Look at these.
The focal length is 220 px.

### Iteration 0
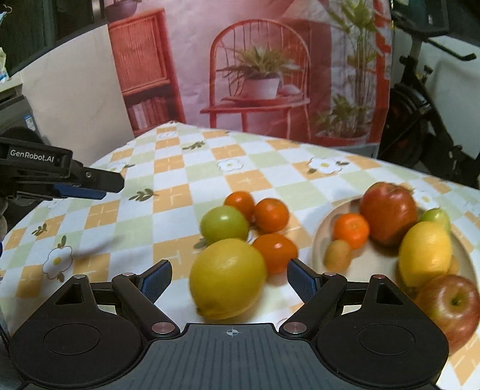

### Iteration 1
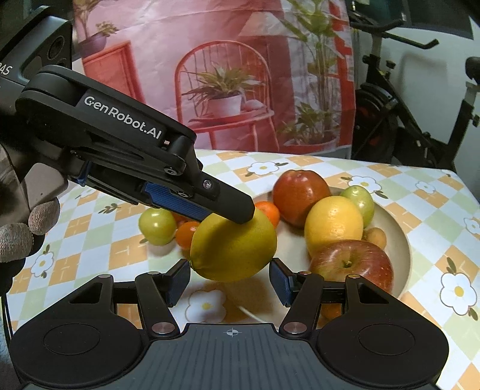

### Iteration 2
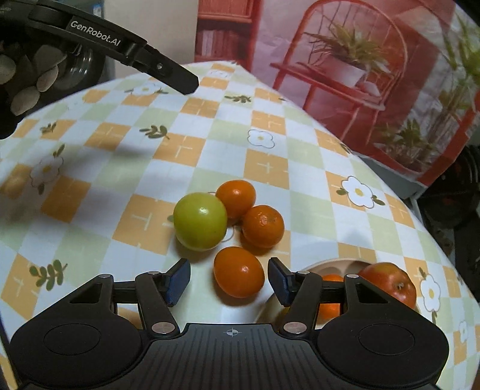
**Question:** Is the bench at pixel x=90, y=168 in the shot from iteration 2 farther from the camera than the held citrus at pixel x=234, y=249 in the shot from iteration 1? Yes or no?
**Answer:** yes

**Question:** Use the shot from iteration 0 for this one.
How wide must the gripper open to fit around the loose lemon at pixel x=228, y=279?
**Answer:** 6.0cm

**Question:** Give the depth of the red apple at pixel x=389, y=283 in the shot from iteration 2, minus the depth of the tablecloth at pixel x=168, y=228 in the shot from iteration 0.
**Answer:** -12.8cm

